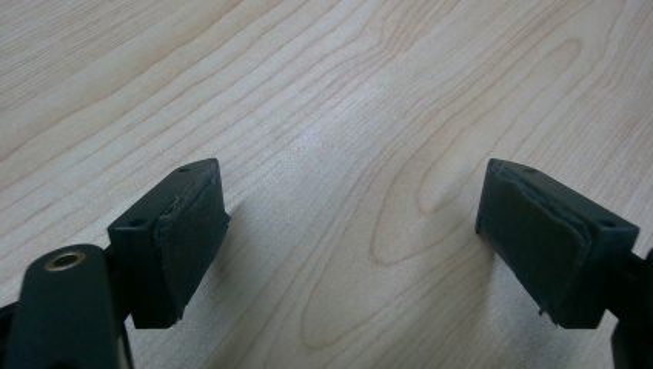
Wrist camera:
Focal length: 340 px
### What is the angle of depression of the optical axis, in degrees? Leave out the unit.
66

